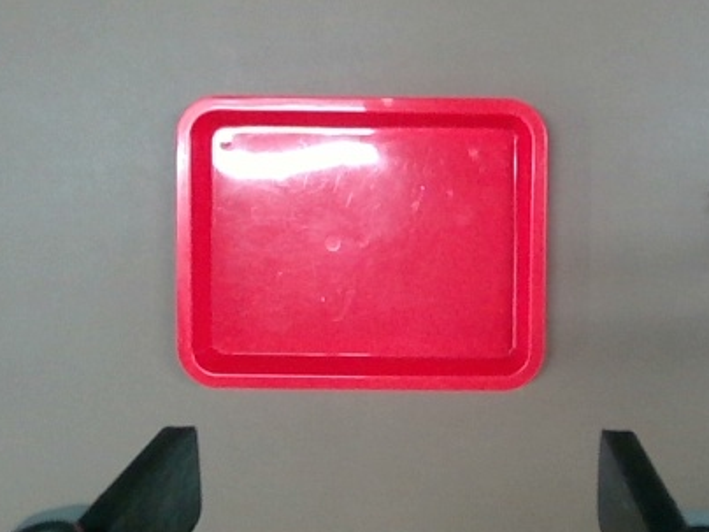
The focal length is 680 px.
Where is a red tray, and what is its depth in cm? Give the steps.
Pixel: (360, 237)
Edges: (177, 242), (544, 244)
Apparent size = sqrt((544 - 177)^2 + (244 - 242)^2) = 367 px
Real size ≈ 33.3 cm
Distance from the camera = focal length * real size / apparent size = 680 * 33.3 / 367 = 61.7 cm
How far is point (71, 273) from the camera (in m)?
0.642
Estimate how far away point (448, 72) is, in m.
0.640
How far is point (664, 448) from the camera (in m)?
0.655
